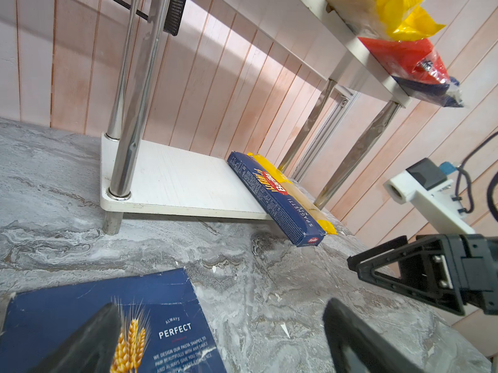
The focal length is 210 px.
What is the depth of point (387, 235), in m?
0.692
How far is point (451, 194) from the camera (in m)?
0.223
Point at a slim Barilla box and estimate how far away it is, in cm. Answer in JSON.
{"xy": [294, 220], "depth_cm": 35.8}
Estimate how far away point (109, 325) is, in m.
0.084
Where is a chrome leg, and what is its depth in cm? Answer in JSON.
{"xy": [381, 121], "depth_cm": 41.4}
